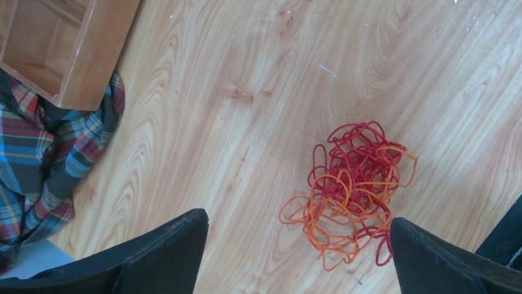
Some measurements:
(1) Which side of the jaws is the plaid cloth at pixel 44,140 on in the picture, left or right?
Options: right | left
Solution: left
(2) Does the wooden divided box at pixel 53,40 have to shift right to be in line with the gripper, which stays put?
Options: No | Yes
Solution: Yes
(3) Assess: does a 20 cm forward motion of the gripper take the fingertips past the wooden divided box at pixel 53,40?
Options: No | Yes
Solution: No
